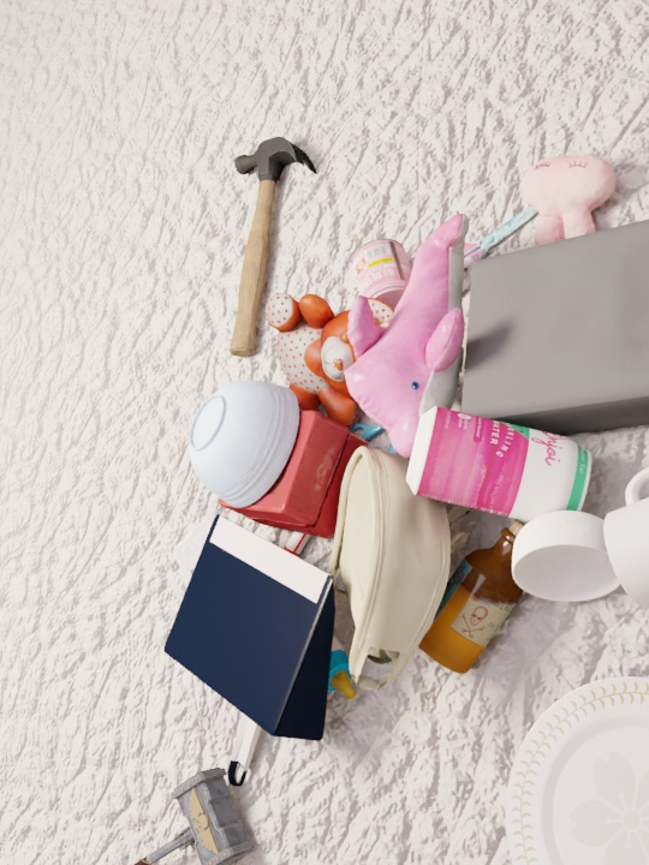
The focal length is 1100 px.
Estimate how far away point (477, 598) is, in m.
1.054
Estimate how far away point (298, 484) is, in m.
1.218
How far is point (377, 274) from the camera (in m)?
1.256
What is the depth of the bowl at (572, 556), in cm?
102.9
